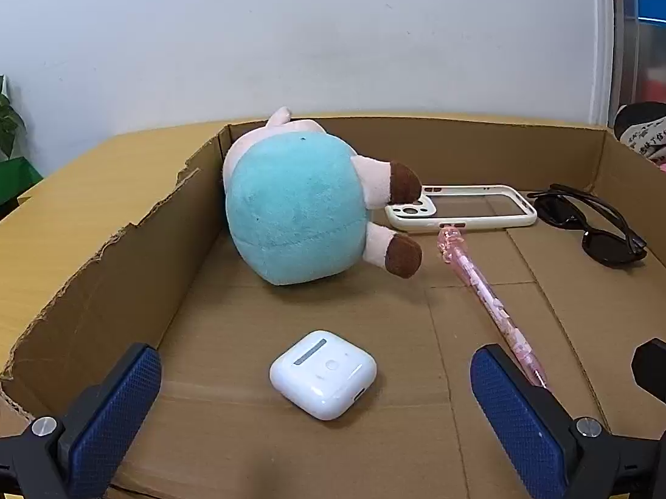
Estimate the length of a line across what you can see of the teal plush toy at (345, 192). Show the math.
Real size ≈ 11.4 cm
Edges: (226, 200), (420, 188)
Size in the image = √((420 − 226)² + (200 − 188)²) = 194 px
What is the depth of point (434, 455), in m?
0.141
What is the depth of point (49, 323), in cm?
12.6
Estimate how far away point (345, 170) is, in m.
0.211
